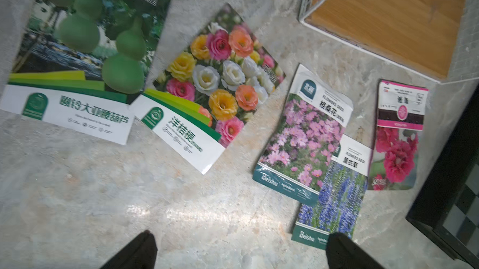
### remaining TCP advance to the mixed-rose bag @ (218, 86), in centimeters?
17.7 centimeters forward.

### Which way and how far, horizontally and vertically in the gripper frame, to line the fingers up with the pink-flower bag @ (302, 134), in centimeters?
You'd move 9.0 centimeters to the right and 2.6 centimeters down.

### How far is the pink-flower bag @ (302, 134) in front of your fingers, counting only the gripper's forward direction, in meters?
0.177 meters ahead.

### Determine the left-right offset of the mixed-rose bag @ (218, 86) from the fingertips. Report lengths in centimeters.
About 3.0 centimeters to the left, I think.

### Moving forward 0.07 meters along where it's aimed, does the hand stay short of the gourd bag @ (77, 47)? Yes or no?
yes

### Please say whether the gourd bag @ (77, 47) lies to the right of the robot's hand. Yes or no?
no

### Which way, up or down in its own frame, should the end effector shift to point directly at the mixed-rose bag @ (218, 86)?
In the tool frame, pointing straight at the mixed-rose bag @ (218, 86) requires the gripper to move up.

